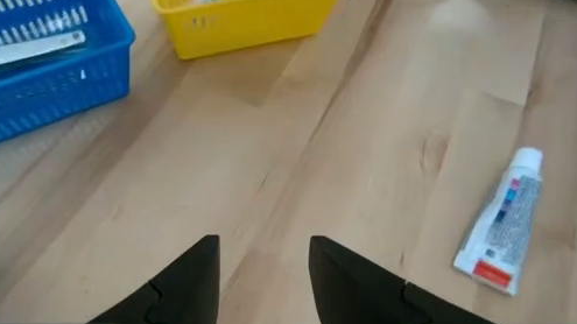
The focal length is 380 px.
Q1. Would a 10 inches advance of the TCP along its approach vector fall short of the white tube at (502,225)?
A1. No.

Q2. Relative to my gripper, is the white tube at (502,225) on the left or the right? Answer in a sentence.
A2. Horizontally, the white tube at (502,225) is offset from the gripper to the right.

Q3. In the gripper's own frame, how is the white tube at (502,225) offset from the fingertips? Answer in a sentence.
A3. In the end effector's own frame, reaching the white tube at (502,225) takes a move of 6.3 inches to the right, 1.8 inches down and 4.6 inches forward.

